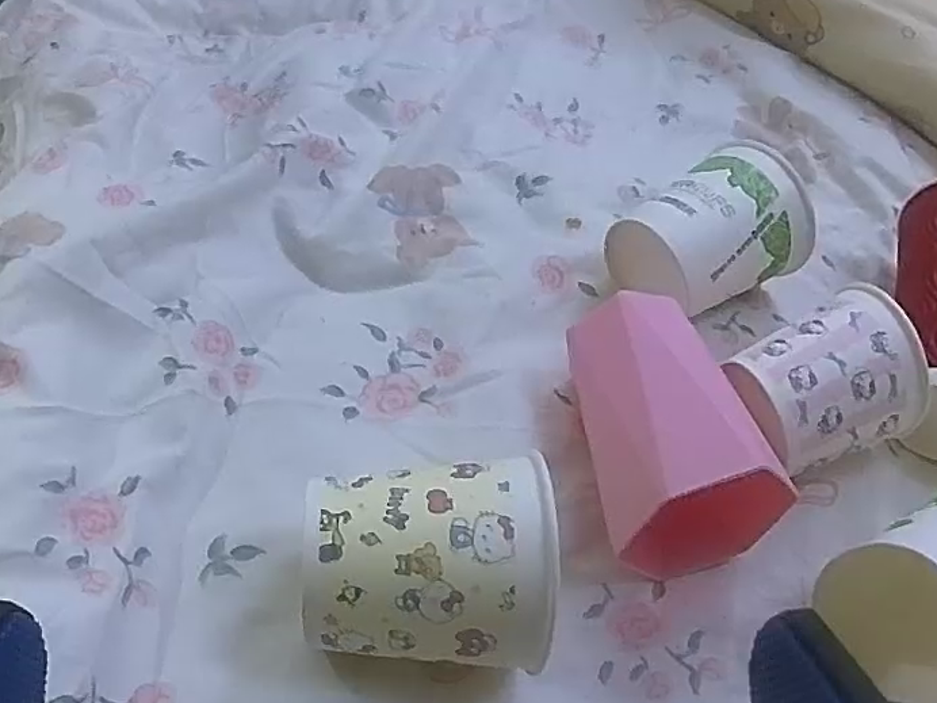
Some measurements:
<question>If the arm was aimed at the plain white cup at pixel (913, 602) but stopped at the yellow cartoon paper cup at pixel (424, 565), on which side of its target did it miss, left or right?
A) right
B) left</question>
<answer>B</answer>
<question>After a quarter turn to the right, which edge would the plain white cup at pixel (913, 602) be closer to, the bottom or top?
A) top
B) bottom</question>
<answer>B</answer>
